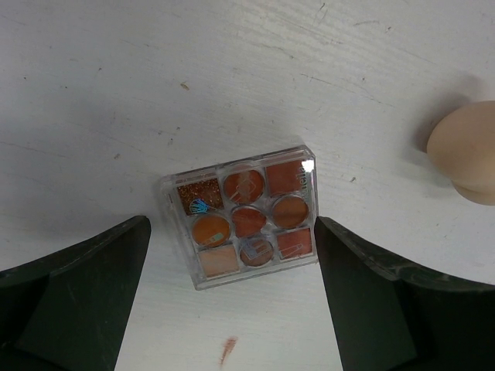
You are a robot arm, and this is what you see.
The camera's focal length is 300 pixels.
**Compute the lateral displacement of the peach egg-shaped sponge from the center of the fingertips. Round it.**
10 cm right, approximately.

**Can you tell how far the peach egg-shaped sponge is from the camera? Round it.**
Close to 13 cm.

